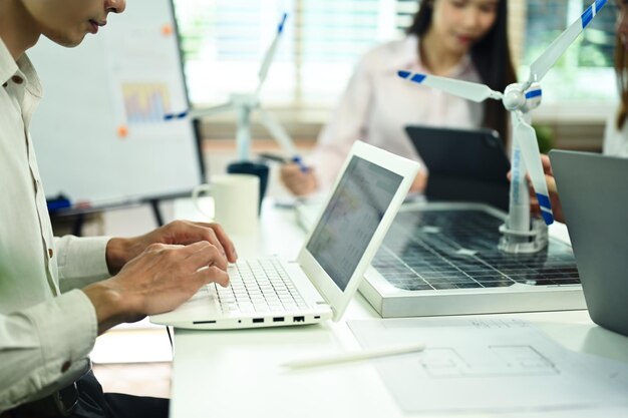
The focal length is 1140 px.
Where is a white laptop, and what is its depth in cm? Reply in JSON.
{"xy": [315, 259], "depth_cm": 150.3}
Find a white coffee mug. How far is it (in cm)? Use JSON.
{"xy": [232, 201], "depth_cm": 181.4}
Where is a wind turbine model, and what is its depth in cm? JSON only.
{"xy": [249, 107], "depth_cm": 204.6}
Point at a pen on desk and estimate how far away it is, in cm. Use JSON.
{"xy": [354, 356], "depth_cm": 125.4}
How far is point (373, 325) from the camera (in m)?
1.363
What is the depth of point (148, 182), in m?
2.413
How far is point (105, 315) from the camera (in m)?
1.269
